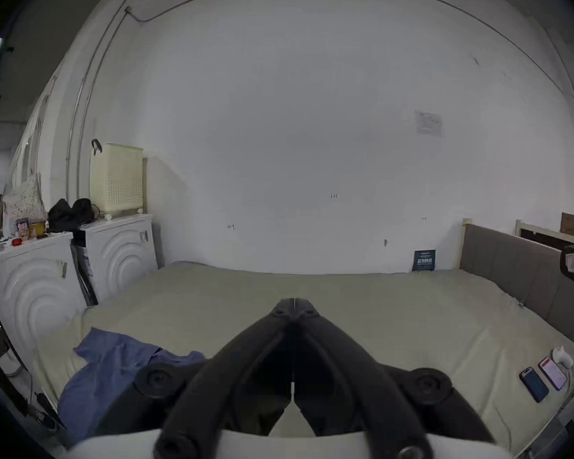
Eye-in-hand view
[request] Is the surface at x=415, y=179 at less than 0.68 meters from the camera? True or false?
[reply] false
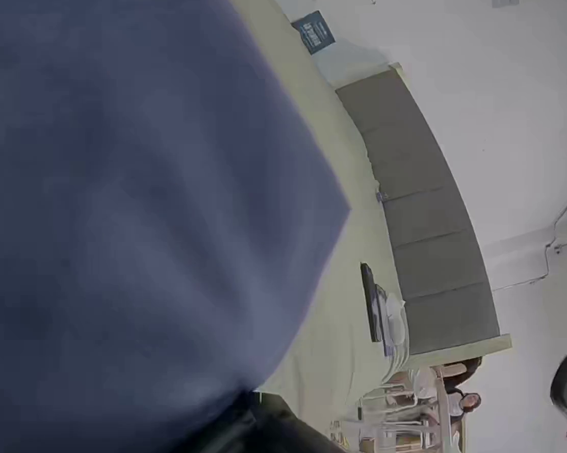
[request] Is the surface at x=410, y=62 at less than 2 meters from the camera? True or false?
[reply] true
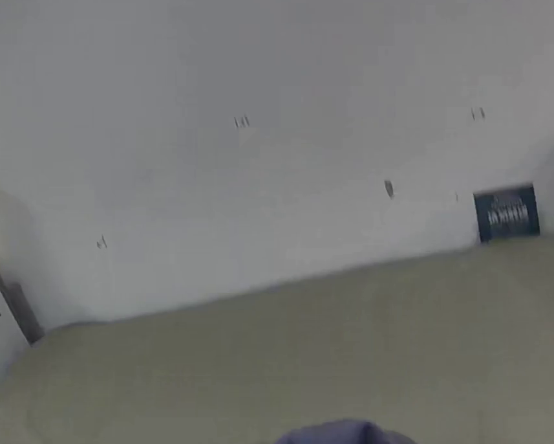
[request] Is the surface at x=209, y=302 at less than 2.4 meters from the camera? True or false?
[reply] true
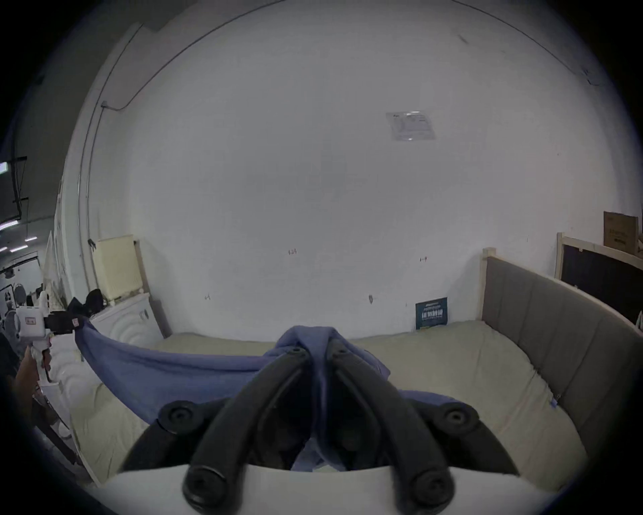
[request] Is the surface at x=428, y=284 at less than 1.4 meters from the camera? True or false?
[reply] true
